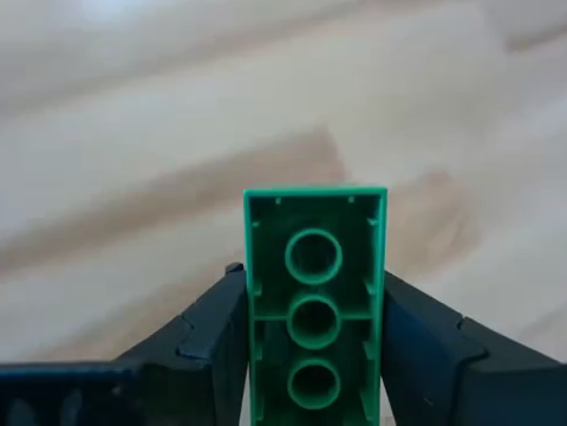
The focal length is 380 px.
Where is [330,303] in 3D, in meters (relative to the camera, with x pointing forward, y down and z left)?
(0.087, 0.021, -0.011)

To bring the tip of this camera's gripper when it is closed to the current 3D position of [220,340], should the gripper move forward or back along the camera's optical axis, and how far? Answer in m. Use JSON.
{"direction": "back", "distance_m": 0.045}

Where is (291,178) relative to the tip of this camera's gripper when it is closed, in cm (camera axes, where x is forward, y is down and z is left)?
(6.4, -3.6, 0.4)

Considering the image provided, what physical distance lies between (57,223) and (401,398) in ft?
0.457

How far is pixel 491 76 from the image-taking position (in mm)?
210

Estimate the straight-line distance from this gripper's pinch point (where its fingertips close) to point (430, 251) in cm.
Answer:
9.1

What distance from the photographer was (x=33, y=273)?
0.144 meters

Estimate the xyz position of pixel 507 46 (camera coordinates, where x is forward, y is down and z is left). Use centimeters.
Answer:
(21.8, -9.4, -12.6)

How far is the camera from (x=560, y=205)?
0.650ft

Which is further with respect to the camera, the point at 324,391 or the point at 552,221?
the point at 552,221

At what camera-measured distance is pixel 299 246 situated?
0.313 ft

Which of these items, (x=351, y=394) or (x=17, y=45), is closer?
(x=351, y=394)

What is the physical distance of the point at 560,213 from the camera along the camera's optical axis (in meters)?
0.197

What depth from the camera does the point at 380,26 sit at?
0.204 m

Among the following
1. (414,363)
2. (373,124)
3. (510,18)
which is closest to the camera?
(414,363)

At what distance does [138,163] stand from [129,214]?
23mm

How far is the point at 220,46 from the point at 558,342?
0.211 meters

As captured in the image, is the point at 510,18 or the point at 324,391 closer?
the point at 324,391

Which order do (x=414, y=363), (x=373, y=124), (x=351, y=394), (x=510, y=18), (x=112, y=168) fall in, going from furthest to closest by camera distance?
(x=510, y=18) > (x=373, y=124) > (x=112, y=168) > (x=351, y=394) > (x=414, y=363)

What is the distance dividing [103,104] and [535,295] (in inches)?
8.56

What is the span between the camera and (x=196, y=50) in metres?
0.180

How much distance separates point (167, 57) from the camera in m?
0.177

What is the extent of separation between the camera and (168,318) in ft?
0.491

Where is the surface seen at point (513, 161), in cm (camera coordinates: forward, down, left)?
(19.9, -2.7, -11.9)

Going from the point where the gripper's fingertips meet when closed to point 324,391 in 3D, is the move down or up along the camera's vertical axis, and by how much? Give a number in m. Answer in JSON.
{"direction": "down", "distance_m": 0.023}

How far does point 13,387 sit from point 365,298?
0.075m

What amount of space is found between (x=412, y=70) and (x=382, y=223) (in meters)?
0.144
